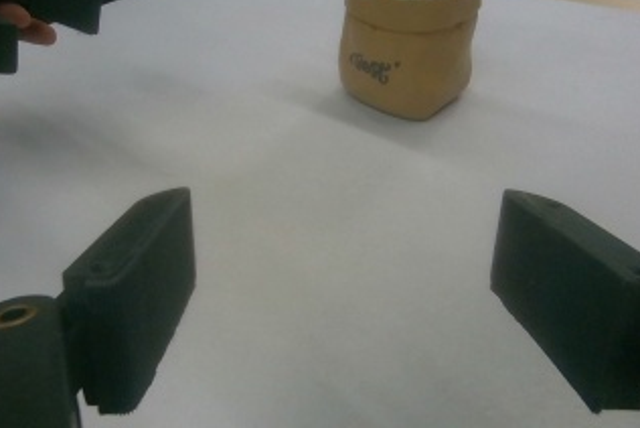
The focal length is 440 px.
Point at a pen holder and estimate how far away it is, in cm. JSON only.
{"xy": [406, 35], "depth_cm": 24.3}
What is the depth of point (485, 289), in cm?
18.3
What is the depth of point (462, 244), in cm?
20.2
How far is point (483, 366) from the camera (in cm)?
15.9
